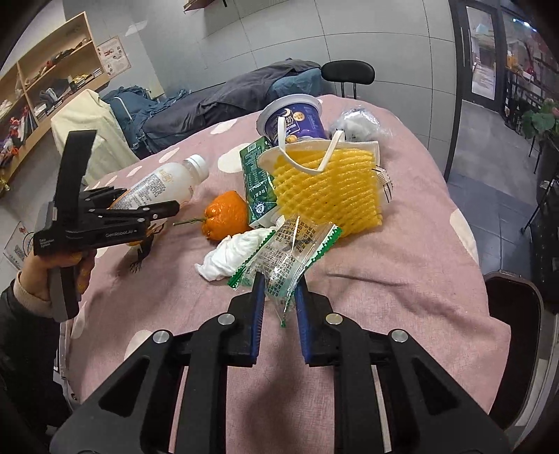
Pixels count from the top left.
How far is it from the cloth-covered bench at x=224, y=101 over to the black chair at x=349, y=75? Roughly is fine.
65 cm

The spot at pixel x=166, y=193 is how far from the spot at pixel x=343, y=352? Roughly is fine.
23 cm

how much further is the black chair at x=349, y=75 than the spot at pixel x=287, y=280 from the cam
Roughly is fine.
74 cm

the depth at the spot at pixel x=298, y=53? Roughly is fine.
104 cm

How far does the cloth-covered bench at x=224, y=101 lie from the point of view of this shot? Roughly is fine.
76 cm

How far back from the spot at pixel x=343, y=352 is the spot at pixel x=166, y=193 along the optical axis? Roughly is fine.
16 cm

